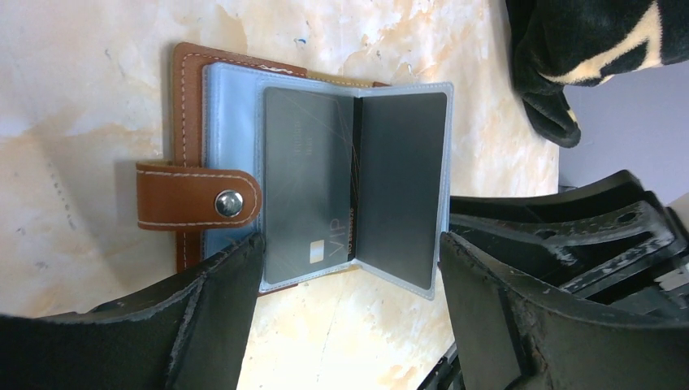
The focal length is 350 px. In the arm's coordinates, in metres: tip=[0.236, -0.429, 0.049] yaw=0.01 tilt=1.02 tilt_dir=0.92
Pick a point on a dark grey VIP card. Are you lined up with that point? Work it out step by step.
Dark grey VIP card: pixel (309, 118)
Going straight down, the gripper lands at: (310, 229)
Error right in the picture ≈ -0.001 m
Error up in the picture ≈ 0.052 m
Picture right, in the arm's axes = (cos(yaw), sin(yaw)) = (cos(0.01), sin(0.01)) = (1.000, 0.010)
Picture up, in the arm's axes = (-sin(yaw), cos(yaw)) = (-0.010, 1.000)
Move = error right × picture right + error up × picture up = -0.001 × (1.000, 0.010) + 0.052 × (-0.010, 1.000) = (-0.002, 0.052) m
Goal = tip + move = (0.236, -0.429) + (-0.002, 0.052) = (0.234, -0.377) m
Distance to move = √((-0.002)² + 0.052²) = 0.052 m
Lined up (within 0.02 m)? 0.052 ≥ 0.02, so no
